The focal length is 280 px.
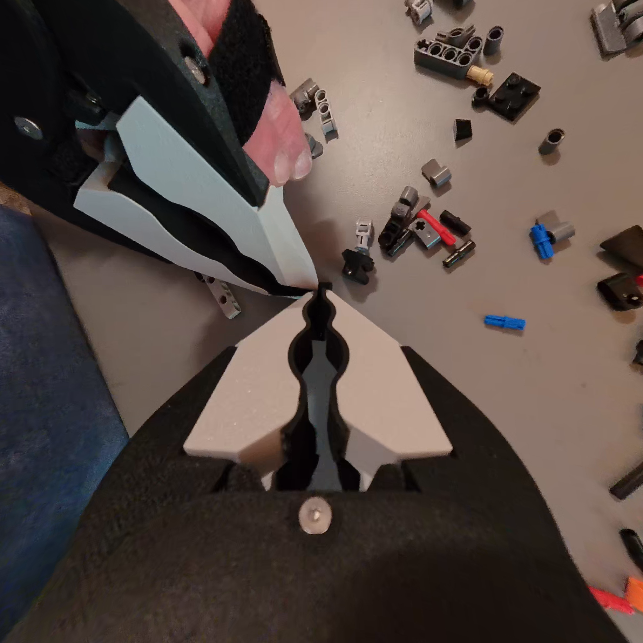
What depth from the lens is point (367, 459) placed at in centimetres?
7.0

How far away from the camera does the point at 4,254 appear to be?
0.636 ft

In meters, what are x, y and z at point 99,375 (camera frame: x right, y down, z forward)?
(-0.166, 0.040, 0.210)

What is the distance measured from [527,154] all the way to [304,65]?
0.455ft

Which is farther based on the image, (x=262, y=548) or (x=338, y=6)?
(x=338, y=6)

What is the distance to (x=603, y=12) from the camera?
0.13 meters

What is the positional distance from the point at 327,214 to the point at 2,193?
309 mm

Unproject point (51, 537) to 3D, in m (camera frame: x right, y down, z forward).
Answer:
(-0.155, 0.123, 0.161)

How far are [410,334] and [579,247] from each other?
0.08m

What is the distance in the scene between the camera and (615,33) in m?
0.12

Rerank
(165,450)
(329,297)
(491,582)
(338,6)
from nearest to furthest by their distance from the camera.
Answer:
1. (491,582)
2. (165,450)
3. (329,297)
4. (338,6)

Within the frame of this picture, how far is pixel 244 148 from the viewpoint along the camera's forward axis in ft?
0.32

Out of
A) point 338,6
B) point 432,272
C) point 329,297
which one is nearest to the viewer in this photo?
point 329,297

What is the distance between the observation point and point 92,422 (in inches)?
7.40

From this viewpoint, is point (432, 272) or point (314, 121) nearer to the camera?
point (432, 272)

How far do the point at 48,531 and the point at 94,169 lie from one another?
0.648 feet

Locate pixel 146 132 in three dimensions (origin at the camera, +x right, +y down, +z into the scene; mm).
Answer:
(-47, -51, 76)

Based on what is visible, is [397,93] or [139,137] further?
[397,93]

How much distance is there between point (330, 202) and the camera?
164 millimetres

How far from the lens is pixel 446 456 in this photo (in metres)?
0.06

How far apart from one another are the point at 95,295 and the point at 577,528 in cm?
31.9

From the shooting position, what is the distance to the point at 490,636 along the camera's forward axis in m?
0.04

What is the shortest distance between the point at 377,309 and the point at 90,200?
131 mm
